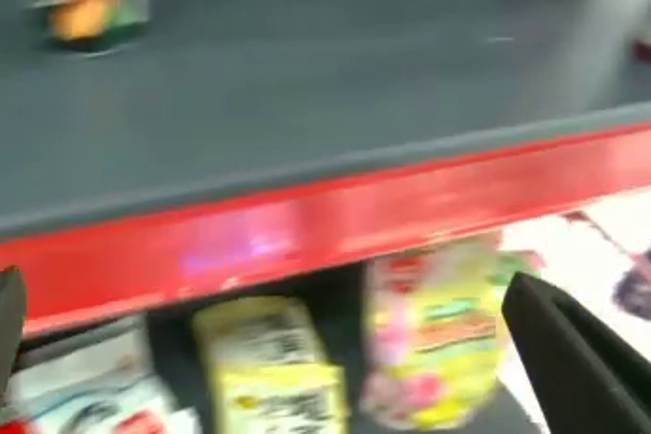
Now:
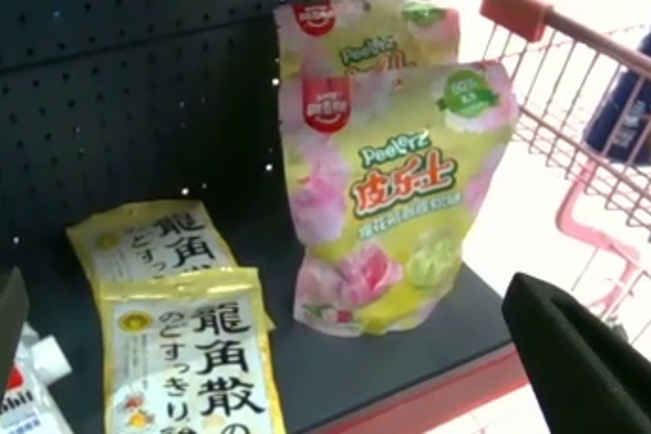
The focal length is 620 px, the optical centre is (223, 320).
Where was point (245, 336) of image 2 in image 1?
[327, 423]
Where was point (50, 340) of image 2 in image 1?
[185, 411]
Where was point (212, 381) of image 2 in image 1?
out of view
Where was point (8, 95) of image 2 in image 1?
hidden
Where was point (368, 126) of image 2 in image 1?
[433, 291]
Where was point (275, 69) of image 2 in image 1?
hidden
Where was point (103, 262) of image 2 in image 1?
[222, 347]
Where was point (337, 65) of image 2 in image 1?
hidden
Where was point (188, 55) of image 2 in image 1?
hidden
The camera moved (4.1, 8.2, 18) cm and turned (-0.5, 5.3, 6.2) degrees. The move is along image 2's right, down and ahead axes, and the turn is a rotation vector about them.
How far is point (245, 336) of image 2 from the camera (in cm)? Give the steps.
In image 1: (327, 423)
Lens distortion: small
Without the rotation = (327, 423) rotated by (0.5, -5.3, -6.2) degrees = (279, 408)
Parallax in y = 408 − 336 = 72 px
Pixels from centre = 408 − 320 = 88 px
Depth = (focal length × move down − pixels from centre × move ahead) ÷ parallax = (620 × 8.2 − 88 × 18) ÷ 72 = (5084 − 1584) ÷ 72 = 3500 ÷ 72 = 48.6 cm
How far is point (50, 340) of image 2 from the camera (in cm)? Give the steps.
In image 1: (185, 411)
Lens distortion: small
Without the rotation = (185, 411) rotated by (0.5, -5.3, -6.2) degrees = (137, 413)
Parallax in x = 137 − 50 = 87 px
Pixels from centre = 137 − 223 = -86 px
Depth = (focal length × move right − pixels from centre × move ahead) ÷ parallax = (620 × 4.1 − (-86) × 18) ÷ 87 = (2542 − (-1548)) ÷ 87 = 4090 ÷ 87 = 47.0 cm
